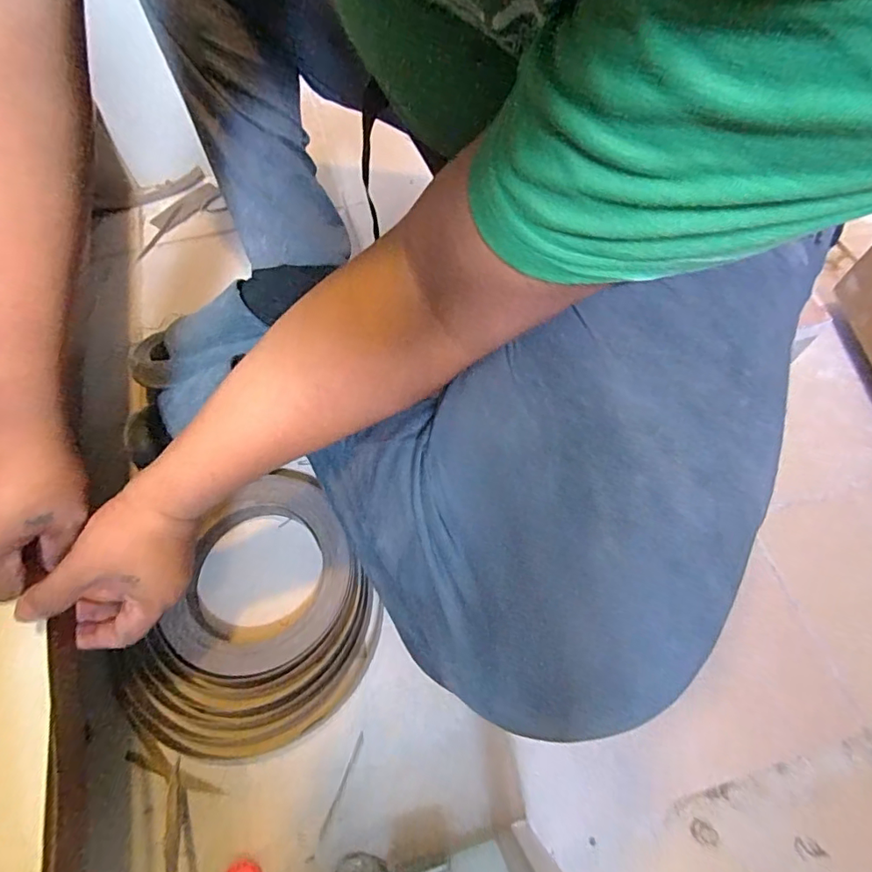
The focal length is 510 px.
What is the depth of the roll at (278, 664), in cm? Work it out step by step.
Endpoints: (317, 483), (133, 731)
Real span ~ 28.7 cm
Span in the image = sqrt((317 - 133)**2 + (731 - 483)**2) = 309 px
Depth = focal length * real span / span in the image = 510 * 28.7 / 309 = 47.4 cm
